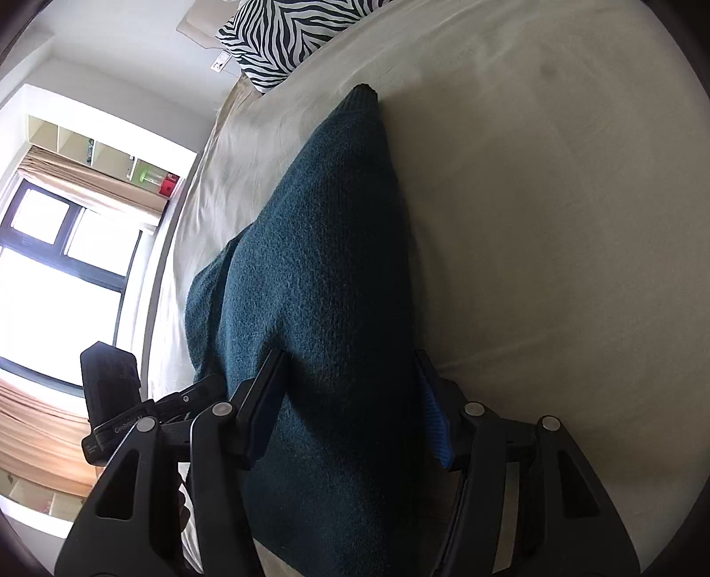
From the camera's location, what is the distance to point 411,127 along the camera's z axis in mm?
162

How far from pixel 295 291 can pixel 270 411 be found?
5.1cm

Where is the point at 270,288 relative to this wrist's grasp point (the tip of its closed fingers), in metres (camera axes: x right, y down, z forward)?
(-0.038, -0.035, 0.002)

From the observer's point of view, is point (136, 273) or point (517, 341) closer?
point (517, 341)

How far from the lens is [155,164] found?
1.603 metres

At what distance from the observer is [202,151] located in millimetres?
1568

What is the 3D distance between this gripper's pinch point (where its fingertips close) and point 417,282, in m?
0.051

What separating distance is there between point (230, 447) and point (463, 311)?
102 millimetres

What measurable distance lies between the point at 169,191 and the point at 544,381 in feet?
8.592

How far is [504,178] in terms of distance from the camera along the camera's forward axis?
0.110 m

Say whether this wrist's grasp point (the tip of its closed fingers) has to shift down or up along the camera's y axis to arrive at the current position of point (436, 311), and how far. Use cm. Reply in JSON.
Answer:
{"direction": "up", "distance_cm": 2.4}

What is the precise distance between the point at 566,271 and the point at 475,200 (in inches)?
2.23

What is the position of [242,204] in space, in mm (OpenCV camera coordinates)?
(-132, -102, 324)

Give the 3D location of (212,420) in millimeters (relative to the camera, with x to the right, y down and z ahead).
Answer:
(-38, 38, 65)

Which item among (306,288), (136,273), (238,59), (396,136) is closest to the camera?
(306,288)

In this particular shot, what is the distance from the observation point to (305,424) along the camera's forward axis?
9.8cm

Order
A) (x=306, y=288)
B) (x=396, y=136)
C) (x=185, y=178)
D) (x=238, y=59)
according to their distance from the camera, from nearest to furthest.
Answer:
1. (x=306, y=288)
2. (x=396, y=136)
3. (x=238, y=59)
4. (x=185, y=178)

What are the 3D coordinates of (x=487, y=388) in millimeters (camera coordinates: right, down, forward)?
(57, 41, 95)

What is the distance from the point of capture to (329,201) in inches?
4.81

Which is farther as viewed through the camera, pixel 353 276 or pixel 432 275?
pixel 432 275

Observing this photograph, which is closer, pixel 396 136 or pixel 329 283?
pixel 329 283

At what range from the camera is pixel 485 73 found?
127 mm

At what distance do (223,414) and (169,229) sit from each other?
1.612 metres

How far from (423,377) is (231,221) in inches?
12.66

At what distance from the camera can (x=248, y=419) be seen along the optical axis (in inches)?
2.77

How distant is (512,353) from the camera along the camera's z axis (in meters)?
0.092

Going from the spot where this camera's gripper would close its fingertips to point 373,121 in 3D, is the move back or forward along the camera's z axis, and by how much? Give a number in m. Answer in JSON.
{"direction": "forward", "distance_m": 0.027}
